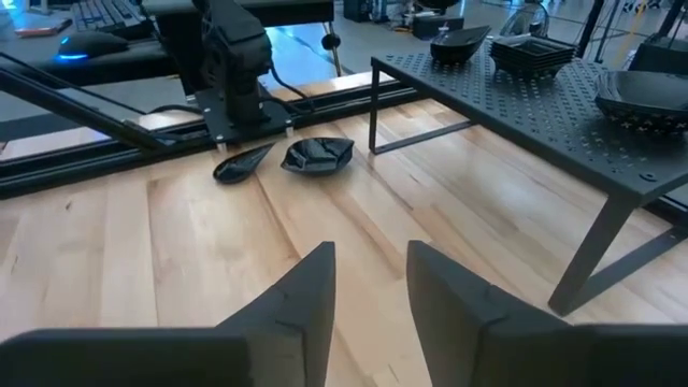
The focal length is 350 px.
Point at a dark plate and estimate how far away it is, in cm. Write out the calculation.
Location: (316, 157)
Opposite edges: (285, 156), (350, 156)
Size in the image = 350 − 285 = 65 px
Actual size ≈ 8.8 cm
Depth = focal length × actual size ÷ size in the image = 350 × 8.8 ÷ 65 = 47.4 cm
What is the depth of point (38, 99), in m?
0.408
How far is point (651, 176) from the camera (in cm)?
22.5
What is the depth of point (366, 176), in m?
0.468
